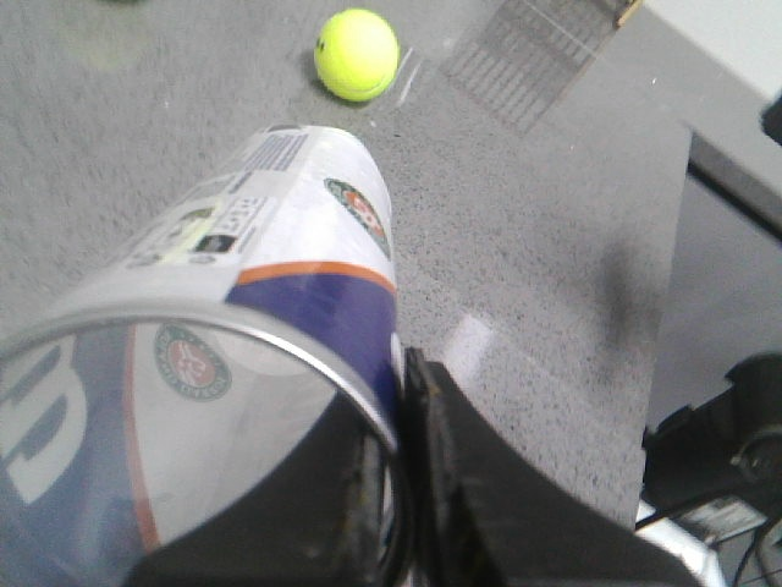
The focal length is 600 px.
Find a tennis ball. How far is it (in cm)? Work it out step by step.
Pixel: (357, 49)
Edges: (317, 41), (396, 67)
Apparent size = sqrt((396 - 317)^2 + (67 - 41)^2) = 83 px
Real size: about 6.7 cm
Depth = focal length * real size / apparent size = 600 * 6.7 / 83 = 48.4 cm
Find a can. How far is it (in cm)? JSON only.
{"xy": [169, 388], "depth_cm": 14.1}
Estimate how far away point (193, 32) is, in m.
0.462
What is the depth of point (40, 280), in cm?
28.2
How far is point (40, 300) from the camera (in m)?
0.276
